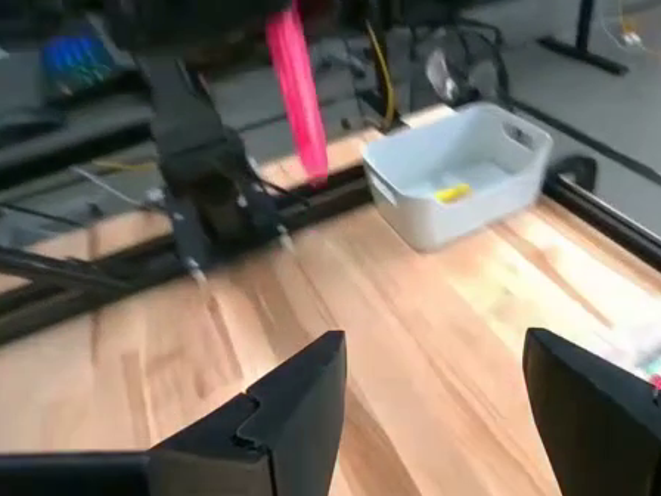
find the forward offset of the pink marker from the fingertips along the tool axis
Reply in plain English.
Depth-wise, along the approach, the pink marker lies in front of the fingers by 9.2 cm.
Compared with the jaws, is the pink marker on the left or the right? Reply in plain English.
The pink marker lies to the gripper's left.
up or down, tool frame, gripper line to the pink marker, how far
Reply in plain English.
Viewed through the wrist-mounted camera, the pink marker is displaced vertically from the gripper's boresight by 7.5 cm up.
